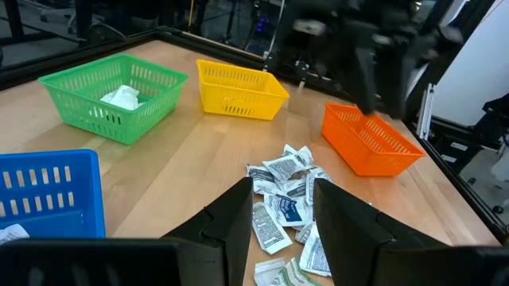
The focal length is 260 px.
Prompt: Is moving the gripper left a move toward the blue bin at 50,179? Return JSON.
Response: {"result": true}

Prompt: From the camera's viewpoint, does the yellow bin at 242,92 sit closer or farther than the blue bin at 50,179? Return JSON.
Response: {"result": "farther"}

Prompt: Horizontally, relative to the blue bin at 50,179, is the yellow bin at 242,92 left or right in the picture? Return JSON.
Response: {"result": "right"}

